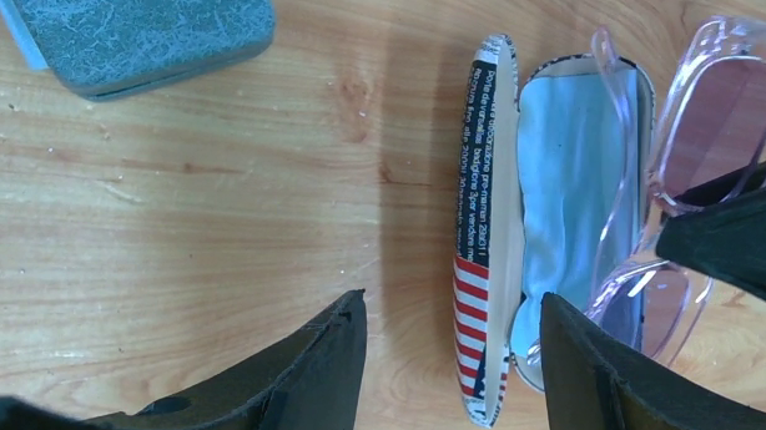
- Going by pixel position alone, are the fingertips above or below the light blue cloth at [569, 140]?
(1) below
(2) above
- (1) below
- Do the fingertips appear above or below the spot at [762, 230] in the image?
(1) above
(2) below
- (2) below
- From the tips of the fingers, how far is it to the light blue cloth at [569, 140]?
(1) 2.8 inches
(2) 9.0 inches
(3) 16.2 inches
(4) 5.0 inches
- (4) 5.0 inches
